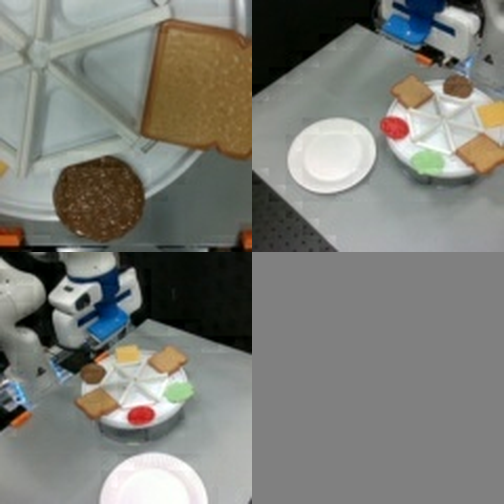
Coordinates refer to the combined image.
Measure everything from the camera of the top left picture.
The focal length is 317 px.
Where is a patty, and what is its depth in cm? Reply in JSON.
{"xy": [99, 198], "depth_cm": 25.5}
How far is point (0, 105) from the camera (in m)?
0.233
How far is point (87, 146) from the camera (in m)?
0.243
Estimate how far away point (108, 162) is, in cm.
24.8
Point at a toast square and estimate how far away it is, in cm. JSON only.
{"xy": [196, 89], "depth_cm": 21.1}
